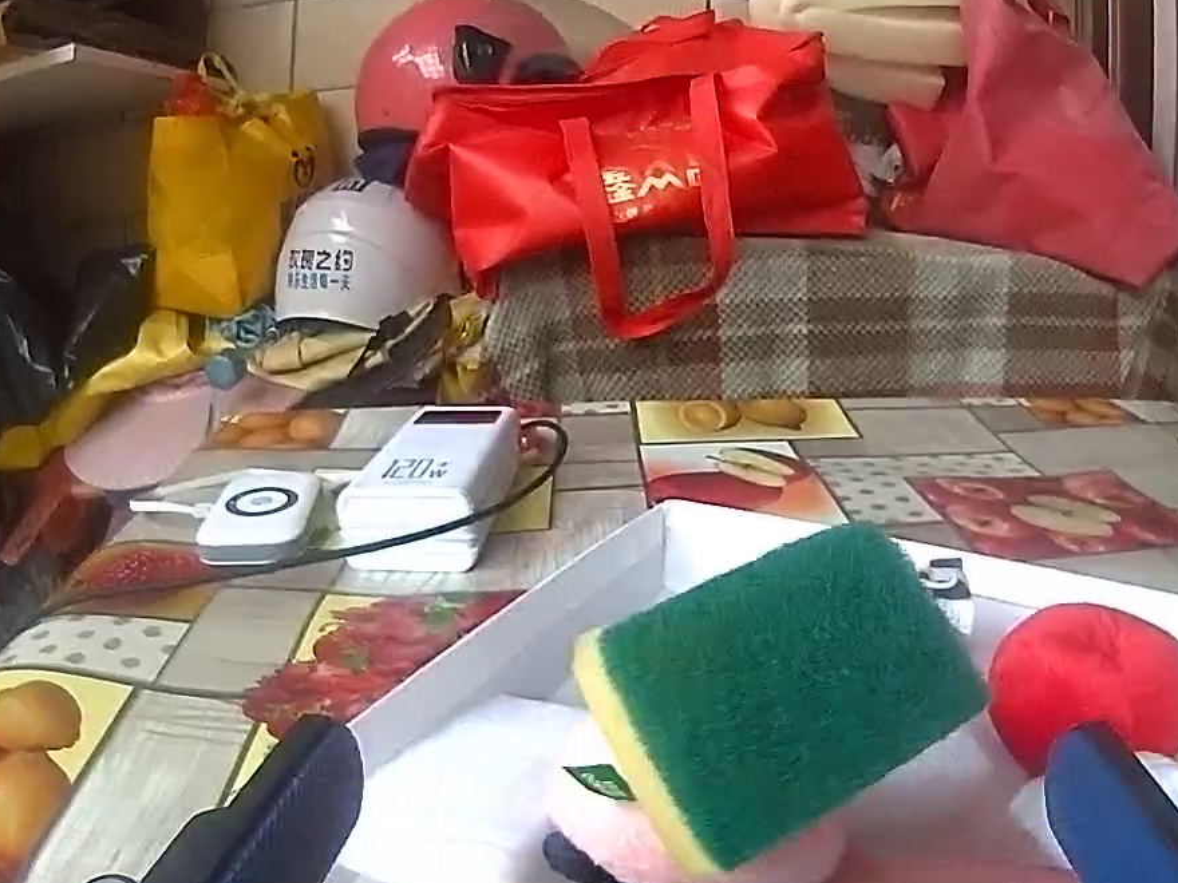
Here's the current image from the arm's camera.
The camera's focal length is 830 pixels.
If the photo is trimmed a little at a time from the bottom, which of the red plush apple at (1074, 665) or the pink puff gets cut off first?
the pink puff
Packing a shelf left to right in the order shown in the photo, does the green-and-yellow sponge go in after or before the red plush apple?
before
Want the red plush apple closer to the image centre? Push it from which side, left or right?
right
